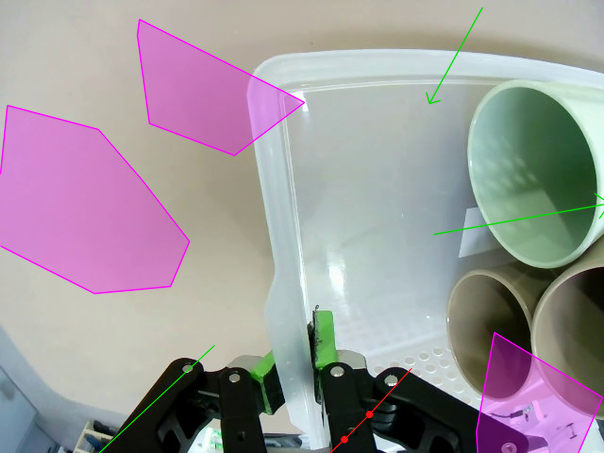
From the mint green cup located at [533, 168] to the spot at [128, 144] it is 10.1 inches.
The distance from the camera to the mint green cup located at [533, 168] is 6.2 inches.
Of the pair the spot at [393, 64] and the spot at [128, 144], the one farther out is the spot at [128, 144].
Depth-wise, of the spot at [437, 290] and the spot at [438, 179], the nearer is the spot at [438, 179].
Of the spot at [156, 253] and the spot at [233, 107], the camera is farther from the spot at [156, 253].
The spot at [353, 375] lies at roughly 4.0 inches from the camera.
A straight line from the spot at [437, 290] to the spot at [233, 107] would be 7.1 inches long.
